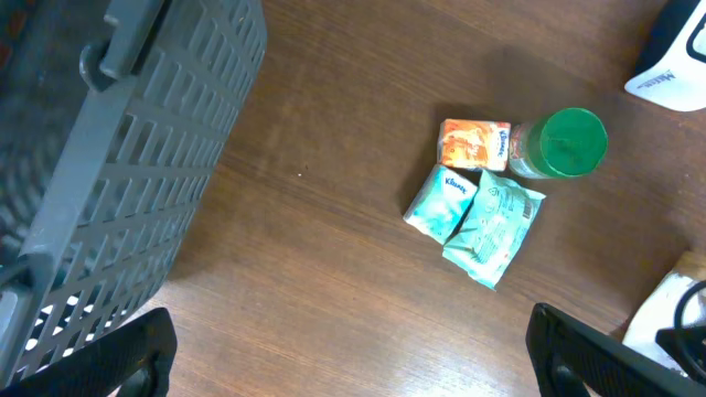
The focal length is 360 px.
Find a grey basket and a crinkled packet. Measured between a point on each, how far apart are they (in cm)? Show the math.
Grey basket: pixel (116, 204), depth ≈ 21.1 cm
Crinkled packet: pixel (481, 248), depth ≈ 38.4 cm
Offset in the image plane ≈ 28.2 cm
Depth offset = 38.4 - 21.1 = 17.3 cm
Distance = √(offset in the image plane² + depth offset²) = √(28.2² + 17.3²) = 33.1 cm
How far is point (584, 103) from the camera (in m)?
0.423
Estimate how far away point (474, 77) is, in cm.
41.9
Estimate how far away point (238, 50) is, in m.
0.302
